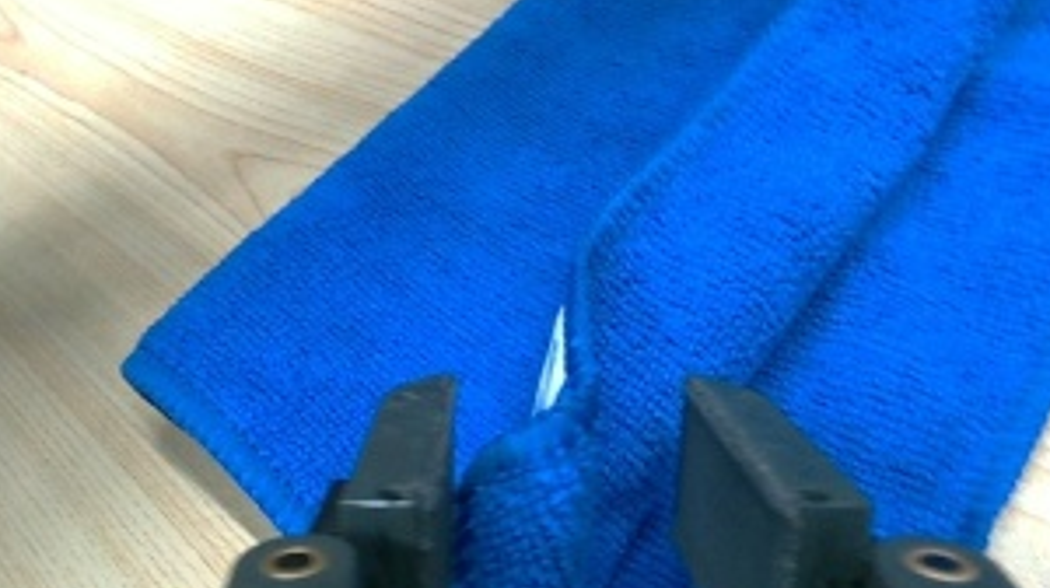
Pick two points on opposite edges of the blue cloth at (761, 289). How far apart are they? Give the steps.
Physical size ≈ 15.1 cm
Edges: (427, 88), (1027, 450)
Apparent size = √((1027 - 427)² + (450 - 88)²) = 701 px
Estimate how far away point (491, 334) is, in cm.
14.9
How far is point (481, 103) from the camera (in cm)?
18.7
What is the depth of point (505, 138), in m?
0.179
